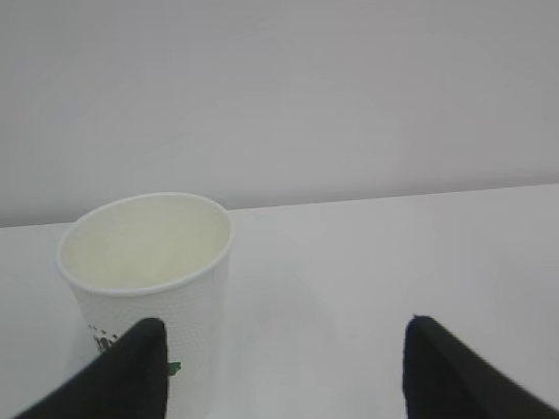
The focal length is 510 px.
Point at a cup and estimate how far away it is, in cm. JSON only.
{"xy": [147, 256], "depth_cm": 30.1}
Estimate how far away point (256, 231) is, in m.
0.473
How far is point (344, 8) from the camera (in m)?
0.433
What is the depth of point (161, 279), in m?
0.310
